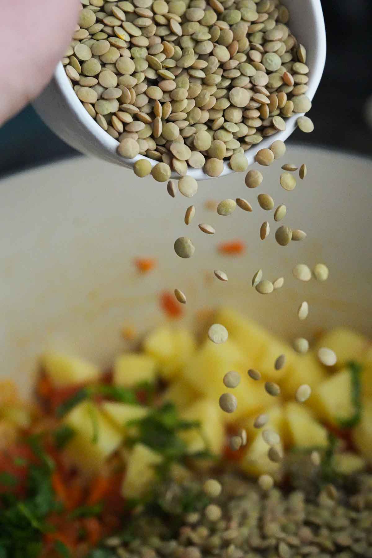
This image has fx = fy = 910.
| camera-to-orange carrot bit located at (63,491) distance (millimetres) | 303 |
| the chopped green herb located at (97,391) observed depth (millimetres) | 319 |
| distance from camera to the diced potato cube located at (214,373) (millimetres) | 309 |
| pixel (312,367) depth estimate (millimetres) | 319 |
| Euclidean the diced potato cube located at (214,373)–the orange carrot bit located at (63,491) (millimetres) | 64 |
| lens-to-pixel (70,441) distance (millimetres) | 308 |
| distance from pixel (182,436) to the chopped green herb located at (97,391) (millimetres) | 34 |
